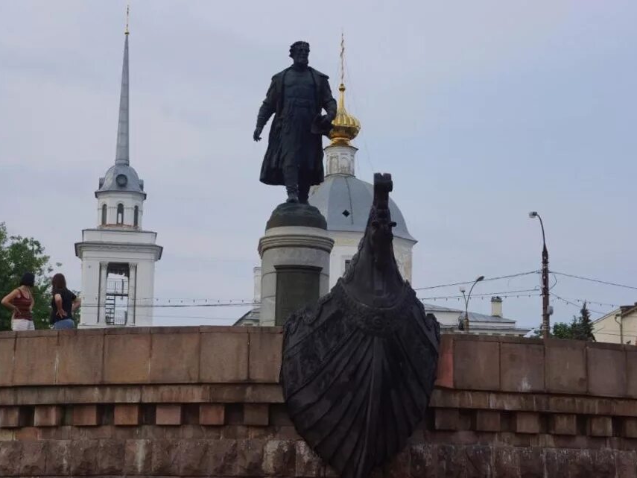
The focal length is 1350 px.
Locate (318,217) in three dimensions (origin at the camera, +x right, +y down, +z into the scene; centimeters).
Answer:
(0, -25, 1586)

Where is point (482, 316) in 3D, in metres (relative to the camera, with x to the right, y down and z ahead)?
(8.41, 3.97, 69.38)

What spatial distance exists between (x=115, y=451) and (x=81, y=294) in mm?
64264

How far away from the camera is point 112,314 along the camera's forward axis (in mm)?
74872

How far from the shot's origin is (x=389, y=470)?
37.7ft

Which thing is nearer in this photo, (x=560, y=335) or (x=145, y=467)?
(x=145, y=467)

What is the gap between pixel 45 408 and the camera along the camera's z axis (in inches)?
476

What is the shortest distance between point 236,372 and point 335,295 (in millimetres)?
1097

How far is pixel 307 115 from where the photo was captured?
15516 millimetres

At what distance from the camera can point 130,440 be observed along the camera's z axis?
38.5ft

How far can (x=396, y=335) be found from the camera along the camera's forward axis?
11.1 meters

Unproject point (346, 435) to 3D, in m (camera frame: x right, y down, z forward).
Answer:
(0.23, 1.62, 11.16)

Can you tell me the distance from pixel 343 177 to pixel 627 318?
18.0 metres

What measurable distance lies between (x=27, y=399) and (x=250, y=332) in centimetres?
222

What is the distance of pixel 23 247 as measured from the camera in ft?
162

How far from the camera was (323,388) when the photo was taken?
11.2 m

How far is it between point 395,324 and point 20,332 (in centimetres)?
351

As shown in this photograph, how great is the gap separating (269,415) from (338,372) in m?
0.82

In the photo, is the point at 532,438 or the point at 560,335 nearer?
the point at 532,438

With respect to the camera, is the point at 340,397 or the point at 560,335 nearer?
the point at 340,397

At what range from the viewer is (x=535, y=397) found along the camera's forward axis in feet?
39.9
